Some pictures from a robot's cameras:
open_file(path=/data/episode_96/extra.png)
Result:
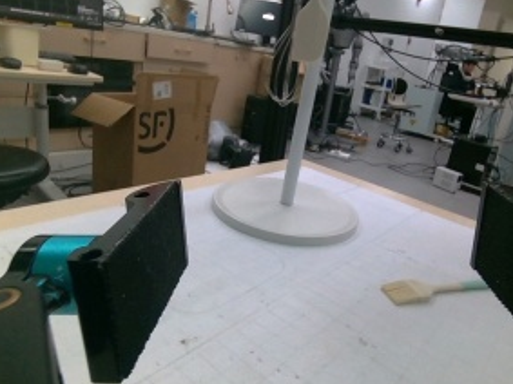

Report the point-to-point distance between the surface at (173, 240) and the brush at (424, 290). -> 38 centimeters
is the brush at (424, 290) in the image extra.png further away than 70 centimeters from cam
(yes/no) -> no
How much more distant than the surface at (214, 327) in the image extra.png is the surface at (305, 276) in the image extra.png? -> 9 centimeters
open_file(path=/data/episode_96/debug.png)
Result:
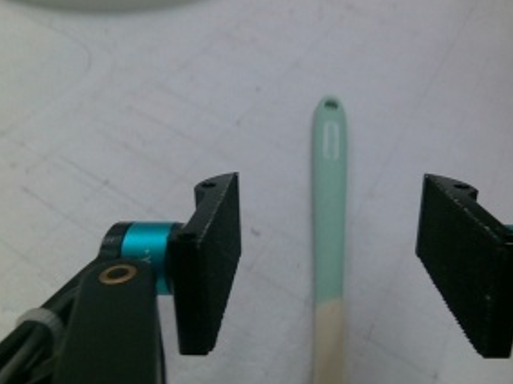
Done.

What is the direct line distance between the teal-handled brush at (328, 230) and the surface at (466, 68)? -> 15 centimeters
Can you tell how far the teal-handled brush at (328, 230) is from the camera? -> 16 centimeters
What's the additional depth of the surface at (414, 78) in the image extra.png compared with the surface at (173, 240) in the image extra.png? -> 460 centimeters
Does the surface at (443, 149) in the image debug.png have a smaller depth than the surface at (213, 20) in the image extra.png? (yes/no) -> yes
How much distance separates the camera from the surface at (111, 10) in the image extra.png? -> 282 centimeters
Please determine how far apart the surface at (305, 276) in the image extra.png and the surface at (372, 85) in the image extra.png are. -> 496 centimeters
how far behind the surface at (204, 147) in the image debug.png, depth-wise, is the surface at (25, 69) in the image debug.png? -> 3 centimeters
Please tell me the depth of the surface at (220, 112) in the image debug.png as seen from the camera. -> 19 centimeters
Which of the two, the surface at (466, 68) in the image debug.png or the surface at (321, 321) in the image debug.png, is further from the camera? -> the surface at (466, 68) in the image debug.png
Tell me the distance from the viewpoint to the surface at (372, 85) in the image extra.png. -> 492 centimeters
